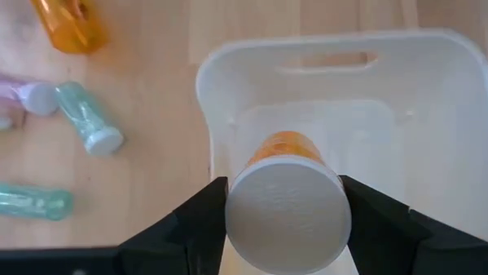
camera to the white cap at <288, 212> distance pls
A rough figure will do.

about 87 mm

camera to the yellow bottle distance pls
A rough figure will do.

about 214 mm

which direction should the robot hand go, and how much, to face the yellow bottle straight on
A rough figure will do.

160 mm left; 69 mm up

